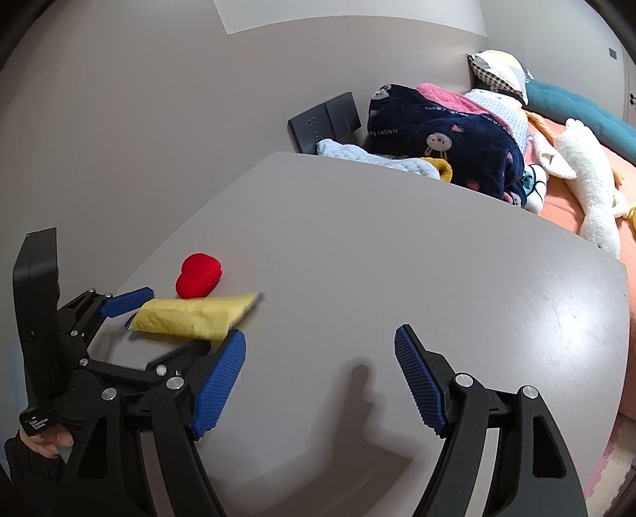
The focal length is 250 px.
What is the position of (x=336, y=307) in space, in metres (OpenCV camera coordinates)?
(0.013, 0.033, 0.166)

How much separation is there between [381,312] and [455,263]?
2.60 inches

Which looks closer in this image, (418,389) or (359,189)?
(418,389)

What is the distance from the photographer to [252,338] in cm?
16.7

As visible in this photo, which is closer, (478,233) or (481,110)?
(478,233)

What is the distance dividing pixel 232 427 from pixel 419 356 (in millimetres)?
123

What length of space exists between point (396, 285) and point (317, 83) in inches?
15.84

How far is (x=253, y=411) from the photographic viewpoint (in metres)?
0.131

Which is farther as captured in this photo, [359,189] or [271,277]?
[359,189]

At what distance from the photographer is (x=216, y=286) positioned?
0.213m

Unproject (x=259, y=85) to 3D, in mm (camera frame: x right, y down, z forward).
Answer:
(-89, -264, 306)

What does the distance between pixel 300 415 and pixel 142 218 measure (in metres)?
0.301

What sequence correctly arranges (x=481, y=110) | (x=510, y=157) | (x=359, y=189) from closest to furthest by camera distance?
(x=359, y=189) → (x=510, y=157) → (x=481, y=110)

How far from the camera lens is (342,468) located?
9.7 cm

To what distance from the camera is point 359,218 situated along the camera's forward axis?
21.9 cm

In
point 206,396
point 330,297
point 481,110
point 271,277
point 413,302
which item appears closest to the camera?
point 206,396

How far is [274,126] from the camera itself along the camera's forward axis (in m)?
0.360

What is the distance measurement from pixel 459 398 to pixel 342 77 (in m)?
0.534

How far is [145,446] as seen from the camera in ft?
0.392

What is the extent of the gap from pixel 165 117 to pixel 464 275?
36.0 centimetres

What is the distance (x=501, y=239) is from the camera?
0.159 metres

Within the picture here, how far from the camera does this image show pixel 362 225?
8.34 inches

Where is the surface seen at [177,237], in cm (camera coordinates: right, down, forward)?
(-18.7, -2.9, 29.6)
